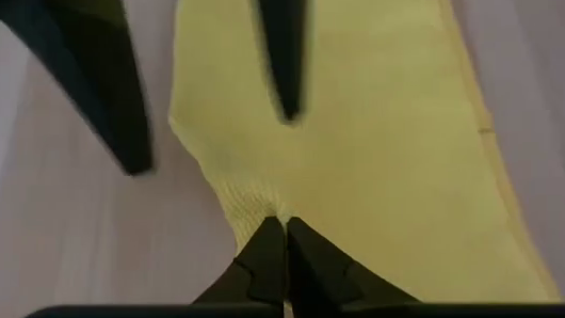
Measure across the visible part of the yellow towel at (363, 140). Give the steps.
Actual size ≈ 15.0 cm
Endpoints: (181, 140), (495, 140)
Apparent size = 495 − 181 = 314 px
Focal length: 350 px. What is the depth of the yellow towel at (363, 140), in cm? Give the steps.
Depth = focal length × actual size / apparent size = 350 × 15.0 / 314 = 16.7 cm
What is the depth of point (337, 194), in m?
0.160
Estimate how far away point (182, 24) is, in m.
0.206
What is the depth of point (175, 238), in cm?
16.6
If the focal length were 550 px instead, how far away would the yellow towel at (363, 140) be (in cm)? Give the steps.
Depth = focal length × actual size / apparent size = 550 × 15.0 / 314 = 26.3 cm
